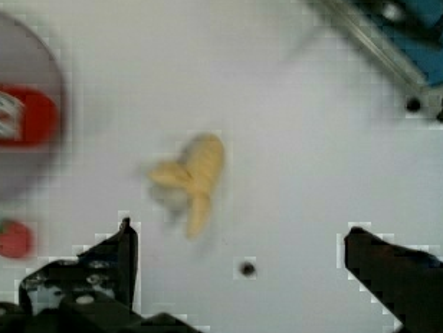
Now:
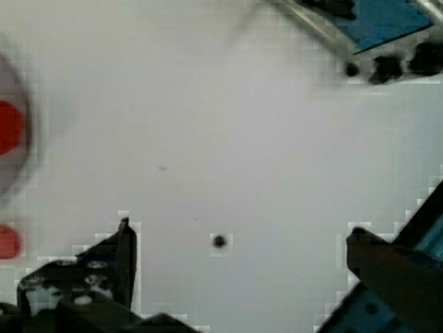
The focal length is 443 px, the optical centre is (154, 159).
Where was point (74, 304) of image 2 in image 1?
on the gripper
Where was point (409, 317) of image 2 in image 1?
on the gripper
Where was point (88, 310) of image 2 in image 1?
on the gripper
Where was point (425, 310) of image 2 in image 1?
on the gripper
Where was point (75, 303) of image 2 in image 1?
on the gripper
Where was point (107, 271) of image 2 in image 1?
on the gripper
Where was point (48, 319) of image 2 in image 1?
on the gripper
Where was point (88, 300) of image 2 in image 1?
on the gripper
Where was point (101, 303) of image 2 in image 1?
on the gripper
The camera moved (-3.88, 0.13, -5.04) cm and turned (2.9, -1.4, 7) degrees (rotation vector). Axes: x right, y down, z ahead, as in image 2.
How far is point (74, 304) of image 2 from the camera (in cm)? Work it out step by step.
In image 1: it moves with the camera, so can't triangulate
Estimated depth: about 9.7 cm
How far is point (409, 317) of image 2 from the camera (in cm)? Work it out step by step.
In image 1: it moves with the camera, so can't triangulate
Estimated depth: about 13.7 cm
